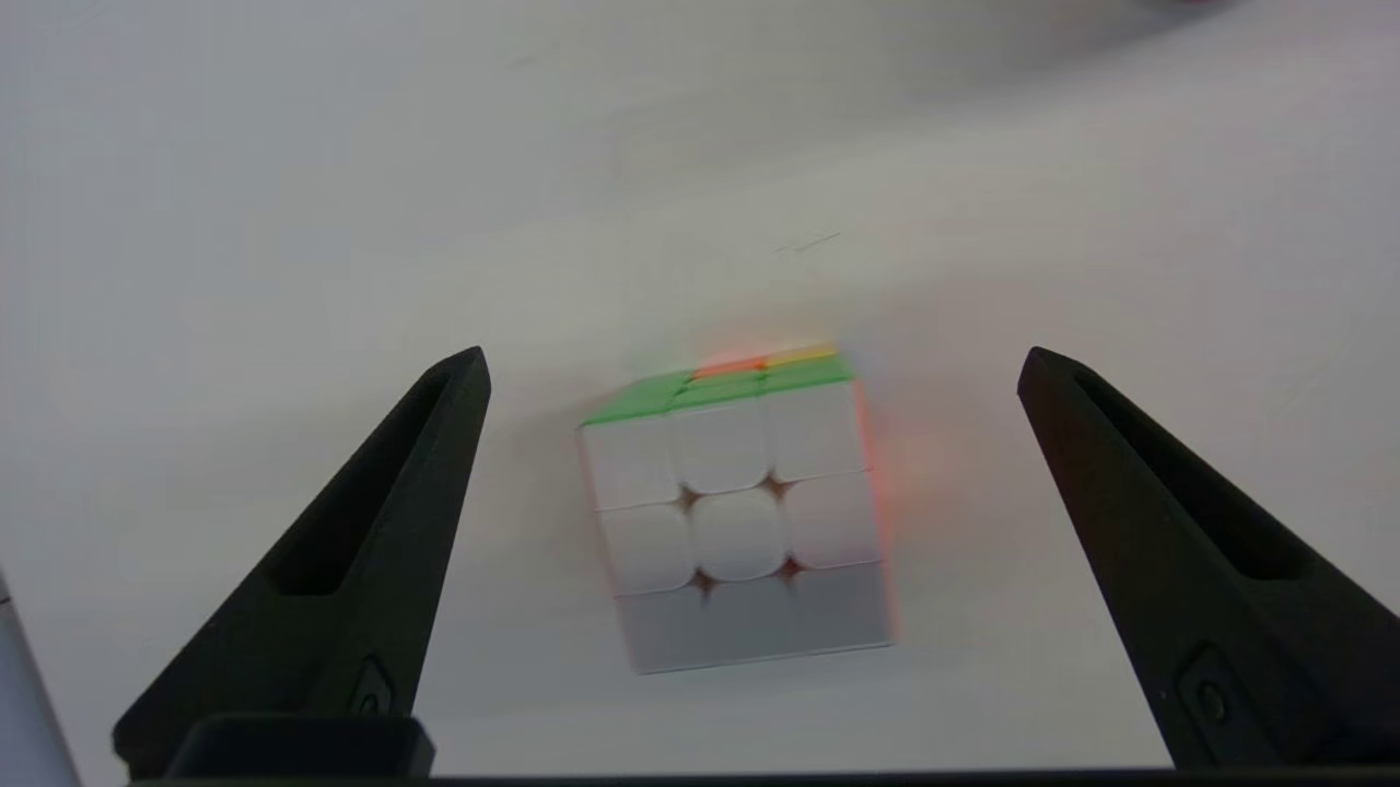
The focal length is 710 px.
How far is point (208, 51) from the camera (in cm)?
19.2
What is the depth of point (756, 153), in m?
0.181
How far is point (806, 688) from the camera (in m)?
0.204
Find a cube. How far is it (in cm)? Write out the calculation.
Pixel: (738, 513)
Endpoints: (601, 534), (870, 492)
Apparent span = √((870 − 601)² + (534 − 492)²) = 272 px
Physical span ≈ 5.4 cm
Distance = focal length × physical span / apparent span = 710 × 5.4 / 272 = 14.1 cm
